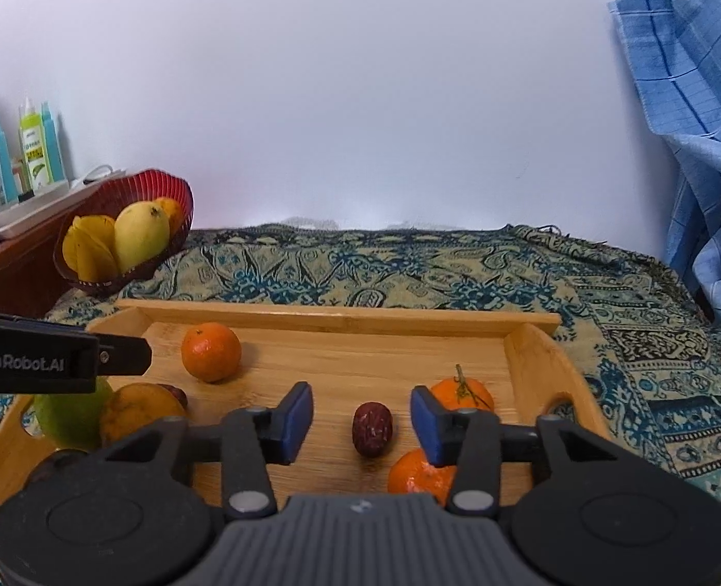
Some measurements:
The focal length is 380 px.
From where the picture was taken, the wooden tray at (347, 321) is about 27.8 centimeters away.
From where the picture was taken, the red date at (371, 429) is about 18.8 centimeters away.
From where the picture was taken, the surface at (268, 401) is about 22.8 centimeters away.
